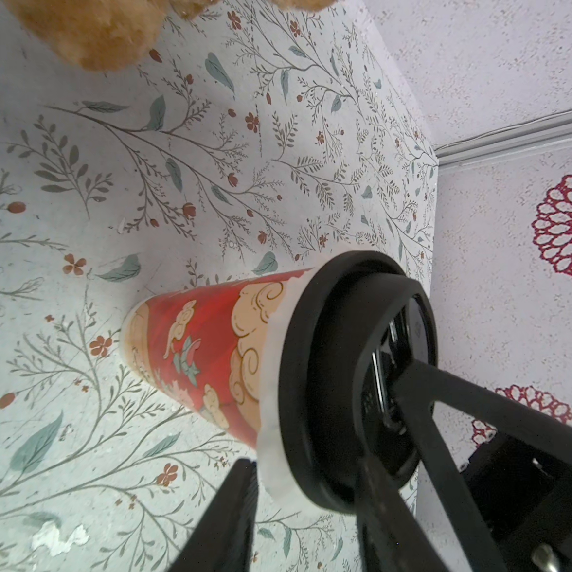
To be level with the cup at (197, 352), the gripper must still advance 5.7 cm.
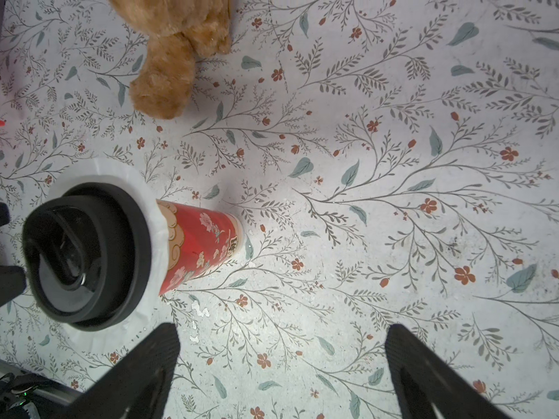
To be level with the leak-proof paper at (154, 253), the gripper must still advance 6.0 cm.
